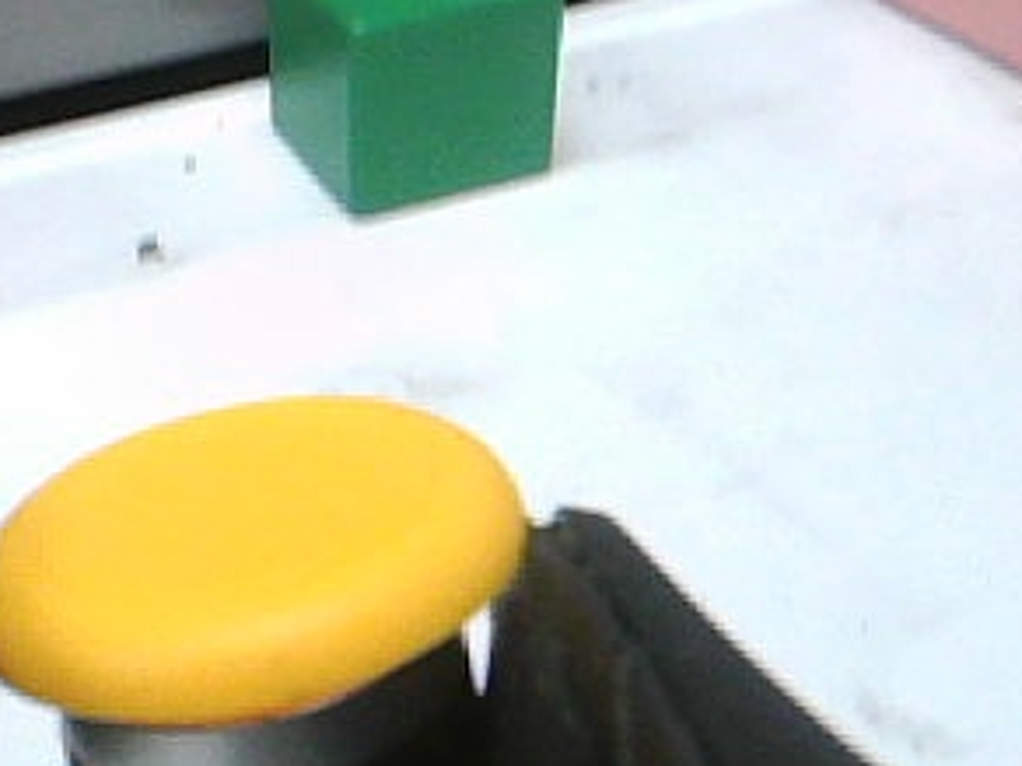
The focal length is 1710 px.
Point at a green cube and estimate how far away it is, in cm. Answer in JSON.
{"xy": [414, 22], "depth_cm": 34.5}
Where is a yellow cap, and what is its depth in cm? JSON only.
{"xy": [243, 564], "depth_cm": 10.9}
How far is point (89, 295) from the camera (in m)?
0.35
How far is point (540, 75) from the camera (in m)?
0.36
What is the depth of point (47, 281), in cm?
35.2
